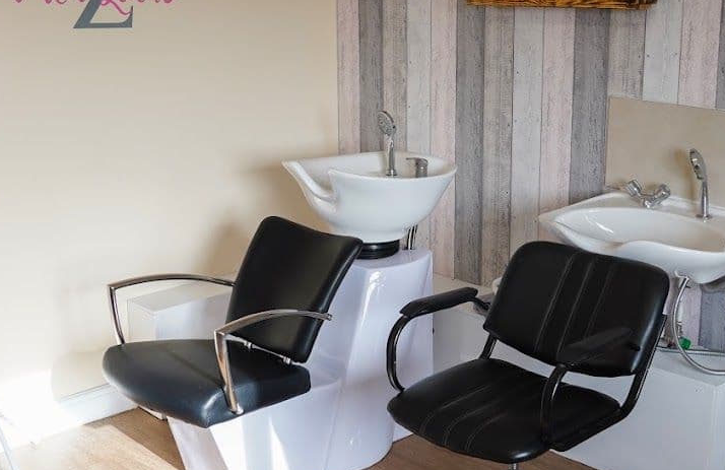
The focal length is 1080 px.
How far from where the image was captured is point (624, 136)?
11.7ft

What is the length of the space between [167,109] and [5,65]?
0.62 metres

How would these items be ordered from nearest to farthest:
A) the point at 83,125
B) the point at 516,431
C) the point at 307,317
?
the point at 516,431, the point at 307,317, the point at 83,125

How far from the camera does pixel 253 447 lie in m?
3.35

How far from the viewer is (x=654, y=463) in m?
3.38

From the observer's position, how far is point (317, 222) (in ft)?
15.3

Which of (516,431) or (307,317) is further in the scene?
(307,317)

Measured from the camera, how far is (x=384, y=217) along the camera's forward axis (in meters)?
3.56

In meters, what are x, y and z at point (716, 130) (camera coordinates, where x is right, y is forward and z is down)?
(1.11, 3.33, -0.33)

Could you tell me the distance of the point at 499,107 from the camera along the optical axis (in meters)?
3.97

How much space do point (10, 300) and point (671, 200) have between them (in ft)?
7.38

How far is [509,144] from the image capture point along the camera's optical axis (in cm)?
397

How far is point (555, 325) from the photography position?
9.87 ft

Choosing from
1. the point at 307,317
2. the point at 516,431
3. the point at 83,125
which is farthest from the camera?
the point at 83,125

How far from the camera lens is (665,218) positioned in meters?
3.38

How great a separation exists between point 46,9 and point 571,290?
1986mm

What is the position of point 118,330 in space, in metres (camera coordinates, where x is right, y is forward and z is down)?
(-0.76, 3.48, 0.30)

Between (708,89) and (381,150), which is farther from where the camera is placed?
(381,150)

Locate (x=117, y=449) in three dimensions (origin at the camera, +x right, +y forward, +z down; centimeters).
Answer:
(-84, 382, 74)

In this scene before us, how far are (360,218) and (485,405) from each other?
95cm

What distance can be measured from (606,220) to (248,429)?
4.30ft

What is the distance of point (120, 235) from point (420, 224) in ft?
3.83

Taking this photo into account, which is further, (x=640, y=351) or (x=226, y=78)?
(x=226, y=78)
